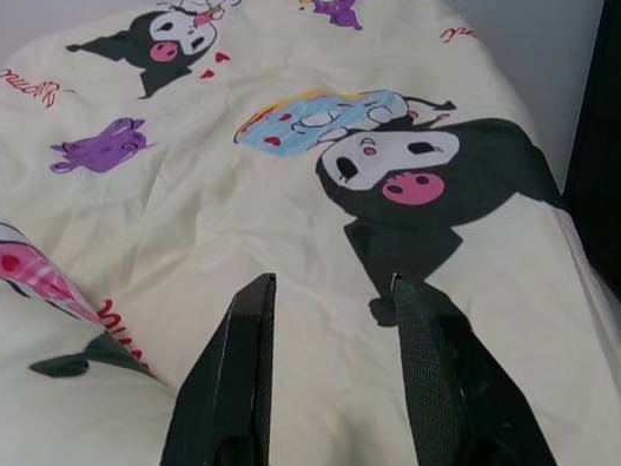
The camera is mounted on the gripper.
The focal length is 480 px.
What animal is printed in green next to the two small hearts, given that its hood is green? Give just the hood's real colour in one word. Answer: Black
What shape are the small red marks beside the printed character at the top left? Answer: Heart-shaped
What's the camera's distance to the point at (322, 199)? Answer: 32.4 centimetres
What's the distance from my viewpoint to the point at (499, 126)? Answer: 36.1 centimetres
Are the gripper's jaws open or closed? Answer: Open, holding nothing
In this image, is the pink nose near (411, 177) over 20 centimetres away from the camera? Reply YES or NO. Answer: YES
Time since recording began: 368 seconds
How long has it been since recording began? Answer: It has been 368 seconds since recording began.
